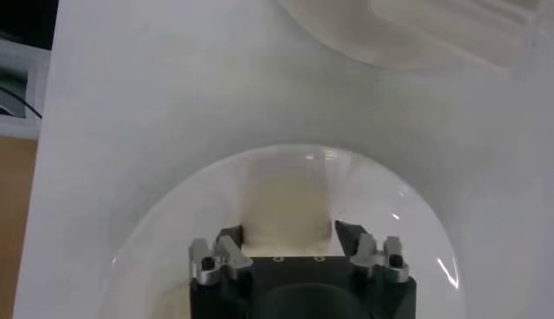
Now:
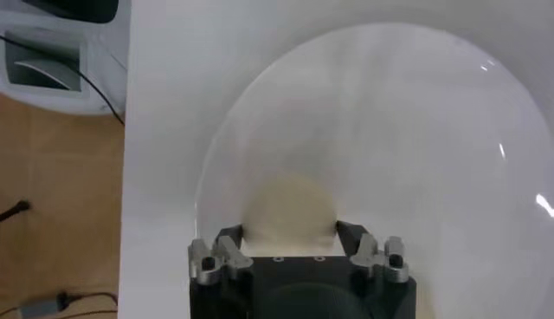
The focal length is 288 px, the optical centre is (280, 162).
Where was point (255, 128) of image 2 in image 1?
[169, 234]
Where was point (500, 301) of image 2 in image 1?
out of view
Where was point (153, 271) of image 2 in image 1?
out of view
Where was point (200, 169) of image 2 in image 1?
[109, 271]
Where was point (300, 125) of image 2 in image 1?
[218, 230]
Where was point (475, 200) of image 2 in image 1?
hidden
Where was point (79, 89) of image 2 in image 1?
[22, 116]
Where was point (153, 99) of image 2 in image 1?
[62, 197]
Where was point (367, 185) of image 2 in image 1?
hidden
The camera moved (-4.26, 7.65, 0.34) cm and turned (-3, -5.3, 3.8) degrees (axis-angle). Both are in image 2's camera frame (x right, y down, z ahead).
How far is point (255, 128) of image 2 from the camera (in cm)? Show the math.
In image 1: (169, 234)
Lens distortion: small
Without the rotation = (169, 234) rotated by (3, 5.3, -3.8) degrees = (204, 222)
Disparity in y = 222 - 128 = 94 px
Pixels from centre = 222 - 162 = 60 px
Depth = (focal length * move down - pixels from centre * move ahead) / disparity = (288 * 7.65 - 60 * 0.34) / 94 = (2203.2 - 20.4) / 94 = 2182.8 / 94 = 23.2 cm
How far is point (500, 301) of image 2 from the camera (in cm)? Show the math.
In image 1: out of view, so can't triangulate
Estimated depth: about 27.0 cm
